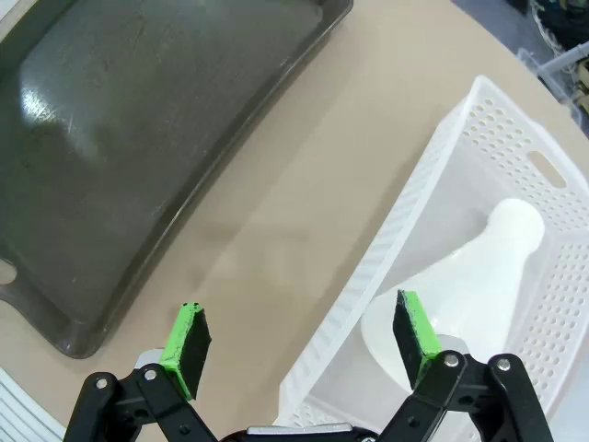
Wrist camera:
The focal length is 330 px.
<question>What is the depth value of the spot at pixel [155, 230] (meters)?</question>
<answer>about 0.231 meters</answer>
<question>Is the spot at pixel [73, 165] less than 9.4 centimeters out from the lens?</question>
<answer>no</answer>
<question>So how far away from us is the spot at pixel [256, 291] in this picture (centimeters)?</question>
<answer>about 24.4 centimeters</answer>
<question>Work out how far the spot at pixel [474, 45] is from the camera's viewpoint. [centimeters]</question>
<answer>about 29.4 centimeters</answer>
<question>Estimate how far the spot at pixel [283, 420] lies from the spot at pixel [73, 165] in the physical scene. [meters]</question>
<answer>about 0.245 meters</answer>
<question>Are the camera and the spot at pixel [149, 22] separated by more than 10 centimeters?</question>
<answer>yes</answer>
